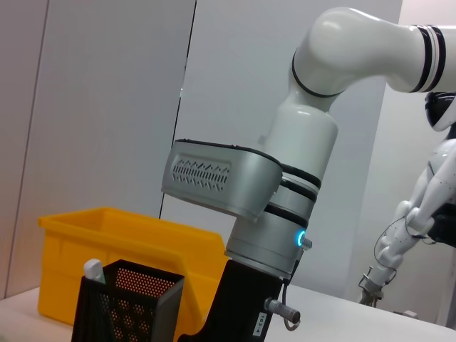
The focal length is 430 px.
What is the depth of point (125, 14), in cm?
69.0
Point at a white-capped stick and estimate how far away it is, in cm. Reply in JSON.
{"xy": [93, 270], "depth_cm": 37.5}
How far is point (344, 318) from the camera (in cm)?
69.7
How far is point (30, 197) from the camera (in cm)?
56.7
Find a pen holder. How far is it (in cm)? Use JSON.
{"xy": [132, 306], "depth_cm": 36.4}
